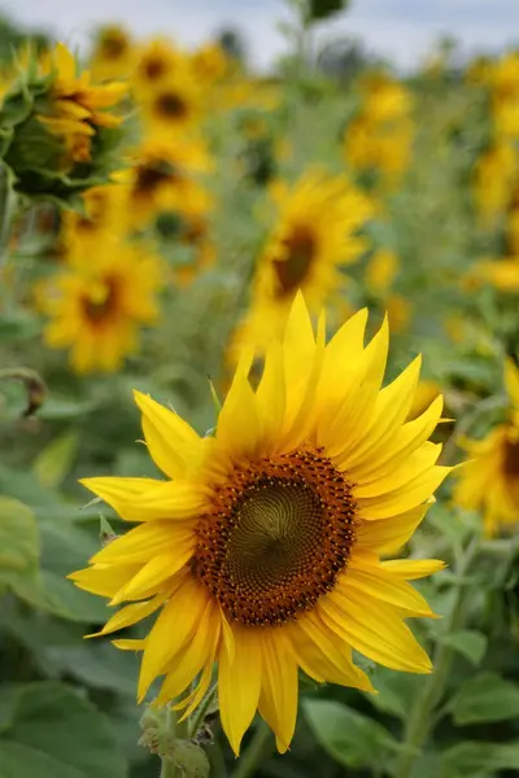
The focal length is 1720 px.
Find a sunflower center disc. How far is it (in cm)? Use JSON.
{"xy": [277, 537], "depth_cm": 73.0}
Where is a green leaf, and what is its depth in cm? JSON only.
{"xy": [348, 734], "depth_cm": 92.2}
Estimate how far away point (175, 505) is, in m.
0.675
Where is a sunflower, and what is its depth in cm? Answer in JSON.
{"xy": [277, 532], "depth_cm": 72.9}
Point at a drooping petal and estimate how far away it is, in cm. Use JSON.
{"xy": [239, 685], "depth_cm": 71.2}
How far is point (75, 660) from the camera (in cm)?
103.4
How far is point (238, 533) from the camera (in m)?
0.715
